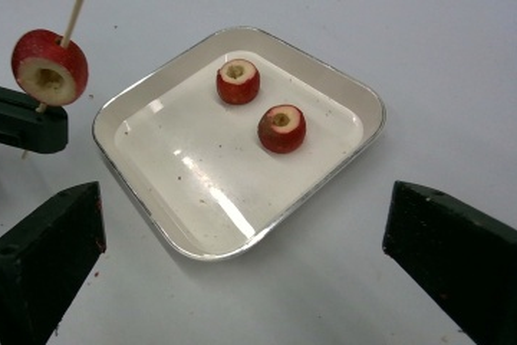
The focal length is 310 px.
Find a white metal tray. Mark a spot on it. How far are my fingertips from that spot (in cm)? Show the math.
Where the fingertips would meet: at (239, 190), depth ≈ 11.2 cm
White metal tray: at (128, 117), depth ≈ 23.7 cm
Ahead = object depth − fingertip depth = 23.7 − 11.2 = 12.5 cm
Right of the fingertips ≈ -7.5 cm
Down from the fingertips ≈ -4.8 cm
Distance = √(ahead² + right² + down²) = √(12.5² + (-7.5)² + (-4.8)²) = 15.3 cm
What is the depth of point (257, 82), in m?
0.21
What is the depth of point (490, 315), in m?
0.06
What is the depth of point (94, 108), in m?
0.26
